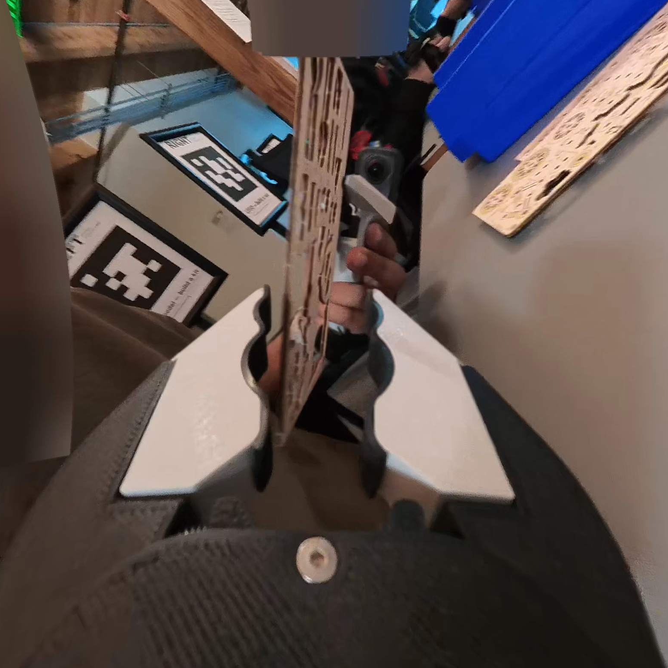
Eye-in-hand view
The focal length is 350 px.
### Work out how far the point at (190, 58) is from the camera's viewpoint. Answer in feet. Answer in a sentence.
I'd estimate 14.0 feet.

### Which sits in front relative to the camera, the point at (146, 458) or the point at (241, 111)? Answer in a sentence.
The point at (146, 458) is closest.

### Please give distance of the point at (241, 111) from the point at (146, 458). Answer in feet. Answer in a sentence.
It's about 19.2 feet.

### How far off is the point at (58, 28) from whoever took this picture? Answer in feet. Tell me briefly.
Somewhere near 9.0 feet.

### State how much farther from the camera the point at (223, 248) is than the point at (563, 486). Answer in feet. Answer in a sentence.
I'd say 12.8 feet.

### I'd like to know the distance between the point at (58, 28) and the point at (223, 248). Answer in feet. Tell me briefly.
Looks like 7.4 feet.

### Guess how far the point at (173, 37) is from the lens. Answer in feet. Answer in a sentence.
Its depth is about 12.3 feet.

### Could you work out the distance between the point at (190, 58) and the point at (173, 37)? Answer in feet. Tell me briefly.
Looks like 1.8 feet.

